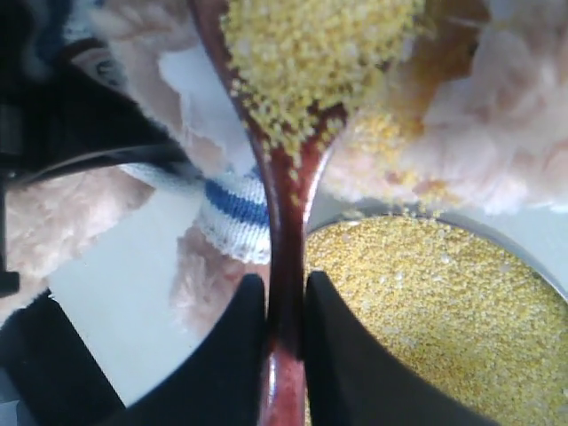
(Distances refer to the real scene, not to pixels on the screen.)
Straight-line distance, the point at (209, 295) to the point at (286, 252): 0.078 metres.
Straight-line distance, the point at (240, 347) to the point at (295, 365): 0.024 metres.
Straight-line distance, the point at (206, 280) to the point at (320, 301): 0.074 metres.
